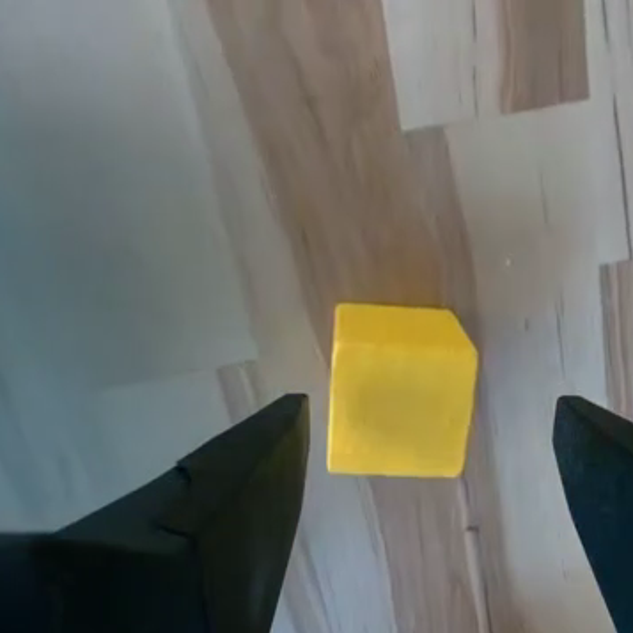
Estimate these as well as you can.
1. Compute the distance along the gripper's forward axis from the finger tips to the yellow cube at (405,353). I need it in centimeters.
1.1
